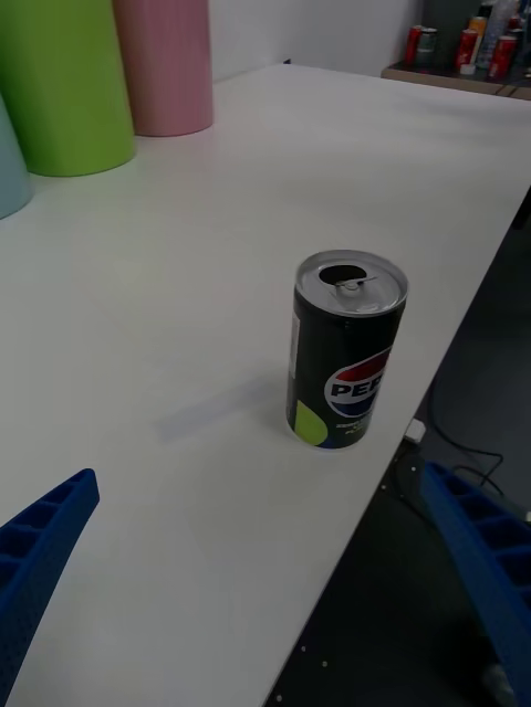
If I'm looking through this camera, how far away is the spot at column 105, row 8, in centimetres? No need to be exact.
roughly 47 centimetres
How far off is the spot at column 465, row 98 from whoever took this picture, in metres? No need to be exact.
roughly 0.78 metres
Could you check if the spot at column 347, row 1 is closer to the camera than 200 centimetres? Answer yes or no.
yes
